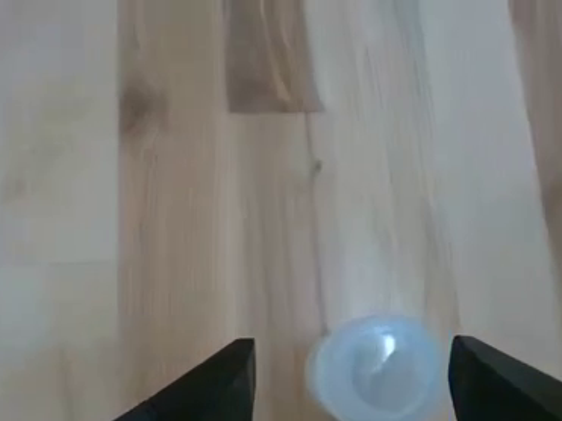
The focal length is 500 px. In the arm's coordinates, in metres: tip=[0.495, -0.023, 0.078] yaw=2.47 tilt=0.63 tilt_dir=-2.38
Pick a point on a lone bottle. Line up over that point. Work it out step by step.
Lone bottle: pixel (374, 371)
Going straight down, the gripper lands at: (339, 369)
Error right in the image ≈ 0.009 m
Error up in the image ≈ 0.000 m
Image right, in the arm's axes = (cos(yaw), sin(yaw)) = (cos(2.47), sin(2.47)) = (-0.783, 0.622)
Image up, in the arm's axes = (-sin(yaw), cos(yaw)) = (-0.622, -0.783)
Move = error right · image right + error up · image up = 0.009 · (-0.783, 0.622) + 0.000 · (-0.622, -0.783) = (-0.007, 0.006) m
Target = tip + move = (0.495, -0.023) + (-0.007, 0.006) = (0.488, -0.017) m
Length of the move = √((-0.007)² + 0.006²) = 0.009 m
Lined up before the move (within 0.02 m)? 0.009 < 0.02, so yes
